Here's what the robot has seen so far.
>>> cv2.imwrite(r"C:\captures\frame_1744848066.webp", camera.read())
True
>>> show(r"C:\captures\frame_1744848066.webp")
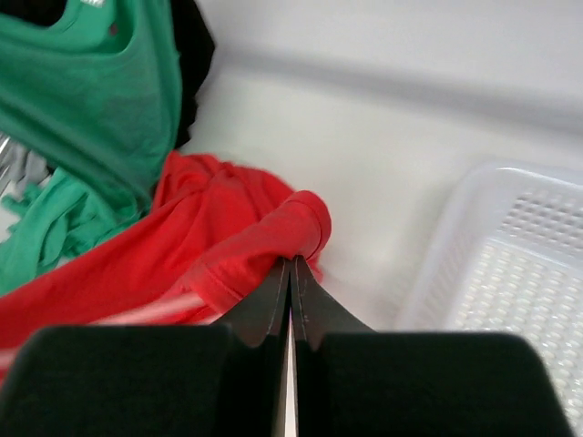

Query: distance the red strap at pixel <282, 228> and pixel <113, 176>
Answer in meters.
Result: around 0.308 m
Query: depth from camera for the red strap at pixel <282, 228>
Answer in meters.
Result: around 0.150 m
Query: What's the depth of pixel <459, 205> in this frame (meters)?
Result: around 0.297 m
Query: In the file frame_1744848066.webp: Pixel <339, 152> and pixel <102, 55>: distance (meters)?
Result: around 0.280 m
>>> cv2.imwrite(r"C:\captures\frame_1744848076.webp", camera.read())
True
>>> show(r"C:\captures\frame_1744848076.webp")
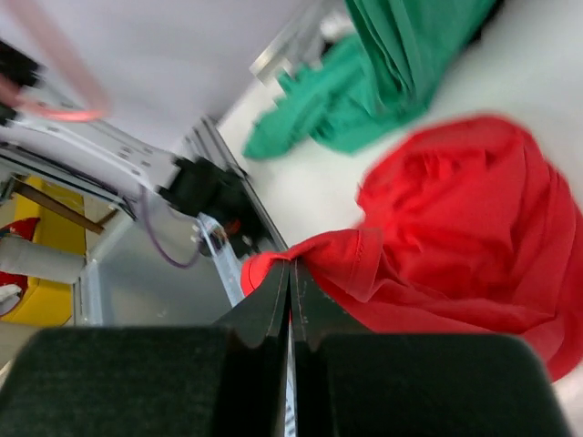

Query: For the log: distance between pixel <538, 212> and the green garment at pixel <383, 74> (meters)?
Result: around 0.217 m
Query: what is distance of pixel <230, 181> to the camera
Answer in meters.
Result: around 0.580 m
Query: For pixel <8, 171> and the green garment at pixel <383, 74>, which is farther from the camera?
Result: pixel <8, 171>
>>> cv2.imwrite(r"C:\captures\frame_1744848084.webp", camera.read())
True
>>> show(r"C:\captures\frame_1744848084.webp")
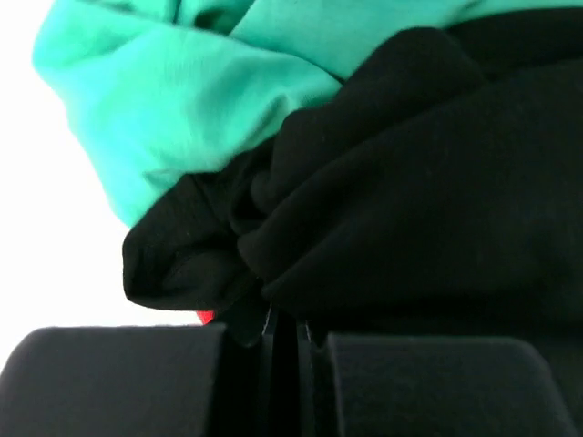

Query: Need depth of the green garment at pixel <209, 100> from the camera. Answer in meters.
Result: around 0.132 m
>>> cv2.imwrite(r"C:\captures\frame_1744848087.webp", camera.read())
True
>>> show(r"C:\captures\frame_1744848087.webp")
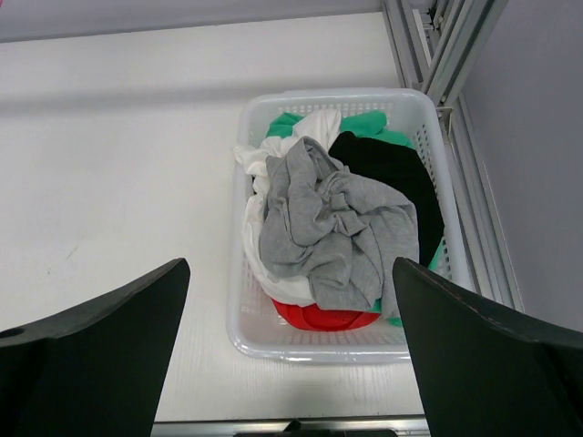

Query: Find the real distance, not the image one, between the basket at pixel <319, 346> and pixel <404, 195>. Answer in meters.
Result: around 0.192 m
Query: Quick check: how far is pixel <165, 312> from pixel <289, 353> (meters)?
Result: around 0.270 m
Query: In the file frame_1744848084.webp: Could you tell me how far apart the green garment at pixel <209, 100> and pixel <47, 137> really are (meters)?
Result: around 0.144 m
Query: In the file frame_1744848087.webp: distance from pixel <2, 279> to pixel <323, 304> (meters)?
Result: around 0.495 m
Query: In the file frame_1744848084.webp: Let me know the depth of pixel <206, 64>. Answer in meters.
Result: around 0.129 m
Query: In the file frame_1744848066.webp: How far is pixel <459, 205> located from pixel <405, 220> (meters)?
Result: around 0.115 m
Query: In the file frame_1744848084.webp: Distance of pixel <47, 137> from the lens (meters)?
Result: around 0.214 m
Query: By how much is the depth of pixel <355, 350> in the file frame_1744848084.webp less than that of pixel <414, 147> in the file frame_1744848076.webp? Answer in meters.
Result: 0.340 m
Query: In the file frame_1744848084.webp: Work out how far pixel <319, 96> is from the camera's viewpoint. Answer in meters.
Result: around 0.130 m
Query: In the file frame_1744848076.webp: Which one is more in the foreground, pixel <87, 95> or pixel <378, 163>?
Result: pixel <378, 163>
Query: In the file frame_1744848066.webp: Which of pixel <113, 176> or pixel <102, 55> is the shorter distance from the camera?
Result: pixel <102, 55>
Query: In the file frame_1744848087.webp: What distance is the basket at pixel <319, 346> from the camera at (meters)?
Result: around 0.369 m
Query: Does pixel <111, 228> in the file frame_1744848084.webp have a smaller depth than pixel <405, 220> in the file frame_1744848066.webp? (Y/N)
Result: Y
